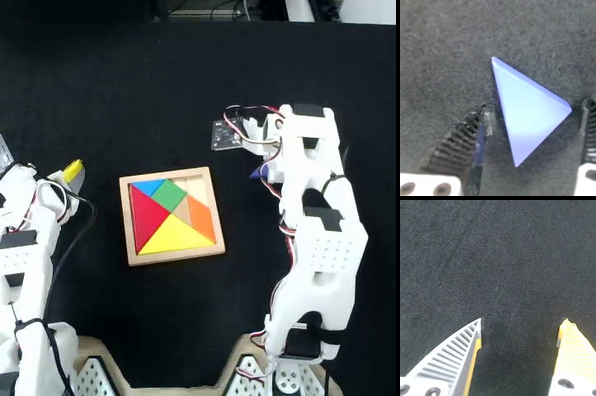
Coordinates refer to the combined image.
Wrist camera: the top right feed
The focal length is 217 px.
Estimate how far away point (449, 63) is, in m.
0.113
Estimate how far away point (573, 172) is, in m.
0.163
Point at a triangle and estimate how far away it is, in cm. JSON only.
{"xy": [525, 105], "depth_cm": 12.2}
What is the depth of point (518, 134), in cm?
13.0
